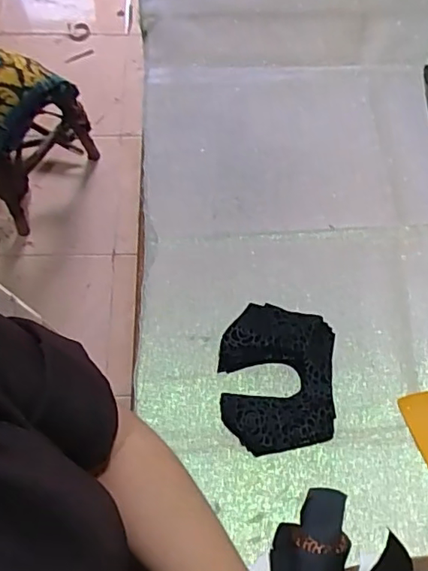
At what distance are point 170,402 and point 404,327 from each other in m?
0.291

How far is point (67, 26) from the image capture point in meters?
2.097

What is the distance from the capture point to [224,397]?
2.029 ft

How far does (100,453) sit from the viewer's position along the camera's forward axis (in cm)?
37.2

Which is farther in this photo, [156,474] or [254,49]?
[254,49]

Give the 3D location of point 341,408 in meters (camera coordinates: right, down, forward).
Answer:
(0.144, 0.139, 0.623)

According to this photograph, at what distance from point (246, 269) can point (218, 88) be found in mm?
310

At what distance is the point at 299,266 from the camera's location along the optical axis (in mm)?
707

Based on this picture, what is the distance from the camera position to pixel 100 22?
2196 millimetres

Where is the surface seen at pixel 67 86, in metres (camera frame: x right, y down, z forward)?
(-0.365, -0.493, 1.526)

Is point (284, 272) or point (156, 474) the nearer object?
point (156, 474)

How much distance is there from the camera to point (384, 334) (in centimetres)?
65.9

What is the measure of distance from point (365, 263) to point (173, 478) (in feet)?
1.370

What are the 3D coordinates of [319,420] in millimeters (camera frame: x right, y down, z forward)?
(113, 145, 590)

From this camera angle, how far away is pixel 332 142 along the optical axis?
805 millimetres

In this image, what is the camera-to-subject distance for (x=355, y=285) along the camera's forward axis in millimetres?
692

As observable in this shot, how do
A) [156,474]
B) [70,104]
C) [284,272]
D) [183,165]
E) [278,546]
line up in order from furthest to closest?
[70,104], [183,165], [284,272], [278,546], [156,474]

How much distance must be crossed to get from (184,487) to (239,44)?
27.84 inches

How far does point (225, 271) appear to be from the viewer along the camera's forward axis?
708 millimetres

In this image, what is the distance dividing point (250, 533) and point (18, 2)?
2313 mm

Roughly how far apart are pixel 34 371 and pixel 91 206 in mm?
1454

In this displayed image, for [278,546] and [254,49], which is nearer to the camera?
[278,546]

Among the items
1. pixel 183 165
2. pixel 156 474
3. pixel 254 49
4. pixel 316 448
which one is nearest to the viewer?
pixel 156 474
